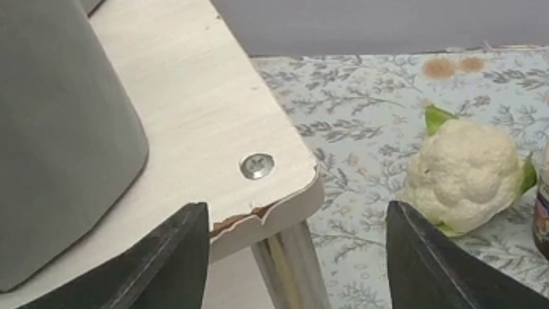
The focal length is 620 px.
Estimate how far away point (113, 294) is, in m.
0.09
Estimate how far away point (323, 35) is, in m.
0.81
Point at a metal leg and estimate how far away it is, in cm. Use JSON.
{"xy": [286, 256], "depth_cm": 23.9}
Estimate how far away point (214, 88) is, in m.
0.25
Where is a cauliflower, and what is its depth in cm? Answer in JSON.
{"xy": [466, 173], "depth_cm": 54.2}
